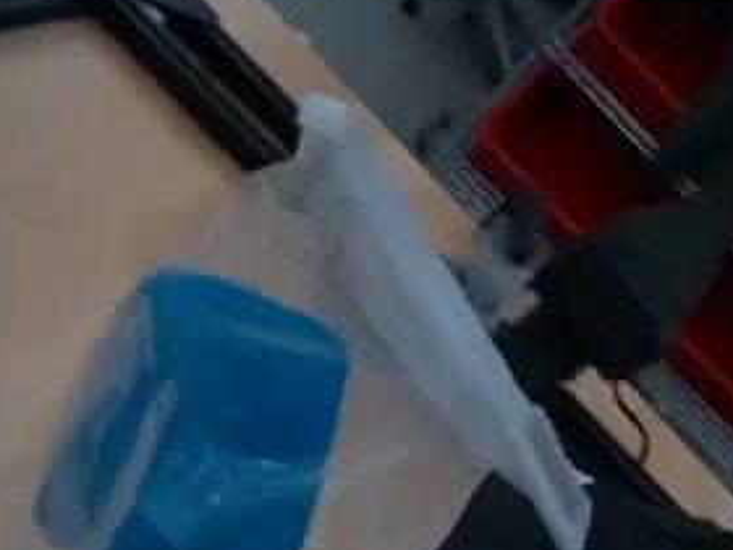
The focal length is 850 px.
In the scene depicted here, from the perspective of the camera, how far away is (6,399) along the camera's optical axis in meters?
0.375

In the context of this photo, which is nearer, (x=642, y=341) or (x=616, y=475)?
(x=642, y=341)

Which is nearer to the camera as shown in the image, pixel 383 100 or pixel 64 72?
pixel 64 72

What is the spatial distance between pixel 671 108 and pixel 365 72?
3.258 ft

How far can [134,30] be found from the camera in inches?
22.49

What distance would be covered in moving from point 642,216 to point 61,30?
14.50 inches

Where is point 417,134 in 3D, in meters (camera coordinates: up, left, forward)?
(0.377, -0.145, 2.364)

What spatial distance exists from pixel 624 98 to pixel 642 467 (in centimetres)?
127.0

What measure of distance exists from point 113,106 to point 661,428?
1.602 feet

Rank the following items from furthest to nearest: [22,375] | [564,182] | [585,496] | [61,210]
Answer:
1. [564,182]
2. [61,210]
3. [22,375]
4. [585,496]

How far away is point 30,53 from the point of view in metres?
0.518

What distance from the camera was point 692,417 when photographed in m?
1.913

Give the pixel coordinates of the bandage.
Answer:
[210, 425]

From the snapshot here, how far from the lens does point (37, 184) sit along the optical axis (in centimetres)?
46.1

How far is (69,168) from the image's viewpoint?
18.88 inches

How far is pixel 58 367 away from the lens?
400 mm

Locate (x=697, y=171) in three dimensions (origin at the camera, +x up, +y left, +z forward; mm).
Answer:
(26, -83, 209)

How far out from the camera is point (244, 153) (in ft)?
1.869
